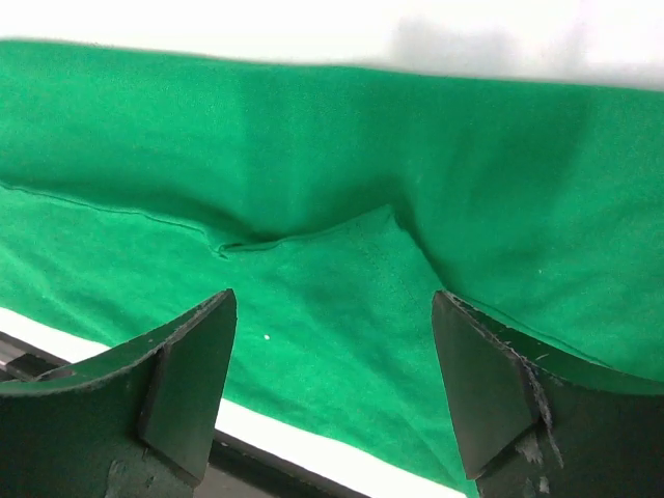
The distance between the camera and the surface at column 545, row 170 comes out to 15.1 cm.
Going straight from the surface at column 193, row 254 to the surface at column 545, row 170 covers 19.4 cm.
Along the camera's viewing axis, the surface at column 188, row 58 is 20.1 cm out.
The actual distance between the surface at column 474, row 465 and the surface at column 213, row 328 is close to 8.2 cm.
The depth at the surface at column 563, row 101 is 14.1 cm.
